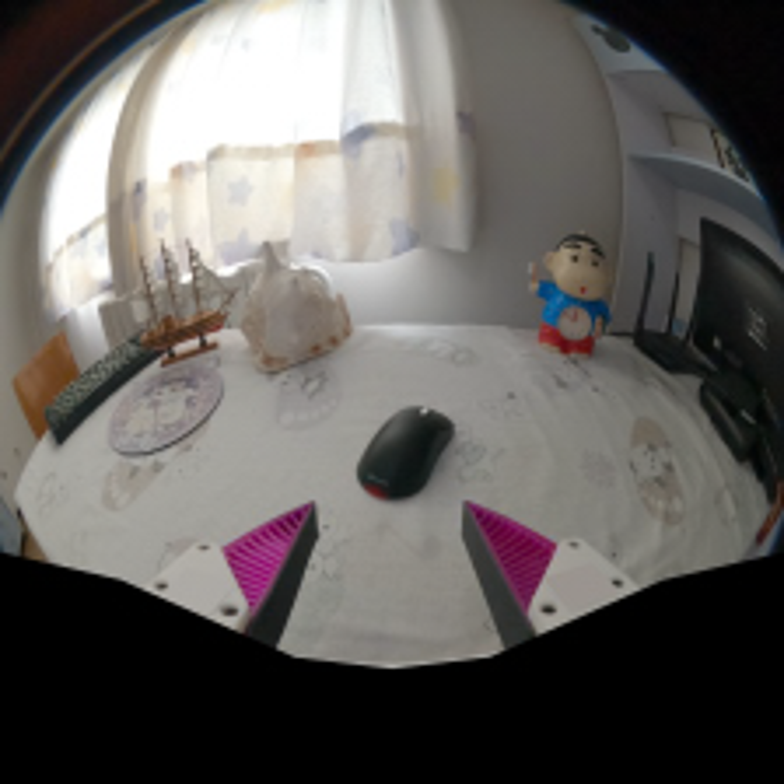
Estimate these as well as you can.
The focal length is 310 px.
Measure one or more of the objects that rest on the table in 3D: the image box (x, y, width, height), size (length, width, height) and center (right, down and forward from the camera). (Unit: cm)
- black computer mouse: [357, 406, 98, 94], [10.5, 6.0, 3.0], [1.5, 5.8, 29.6] cm

